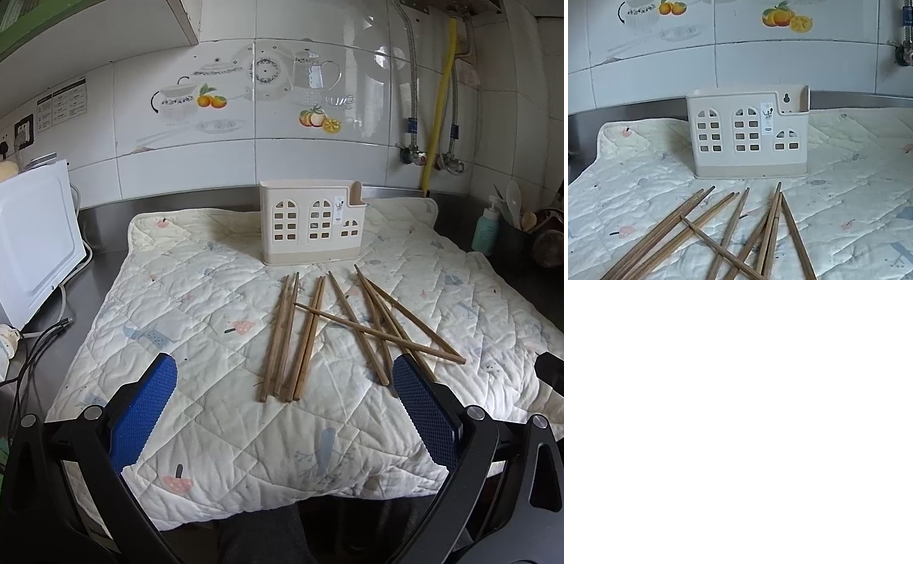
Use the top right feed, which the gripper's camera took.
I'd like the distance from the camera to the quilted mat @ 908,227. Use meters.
0.334
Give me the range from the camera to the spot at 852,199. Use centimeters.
41.6
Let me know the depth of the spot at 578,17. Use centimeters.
68.6
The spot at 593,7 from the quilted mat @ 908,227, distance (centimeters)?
80.4
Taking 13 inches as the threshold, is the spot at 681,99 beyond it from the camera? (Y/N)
Y
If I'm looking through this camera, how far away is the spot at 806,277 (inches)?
11.0
